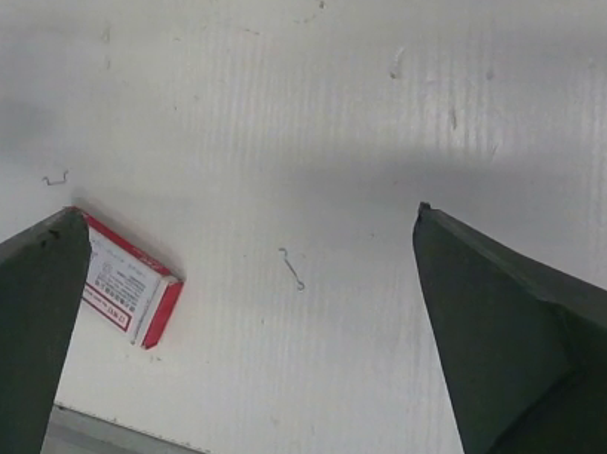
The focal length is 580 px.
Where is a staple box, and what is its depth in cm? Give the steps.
Location: (132, 301)
Endpoints: (96, 310), (140, 248)
Span in the image = √((140 − 96)² + (310 − 248)²) = 76 px
Physical span ≈ 3.8 cm
Distance = focal length × physical span ÷ span in the image = 580 × 3.8 ÷ 76 = 29.0 cm
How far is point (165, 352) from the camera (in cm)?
28.6
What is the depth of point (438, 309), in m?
0.13
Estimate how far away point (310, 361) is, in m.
0.25
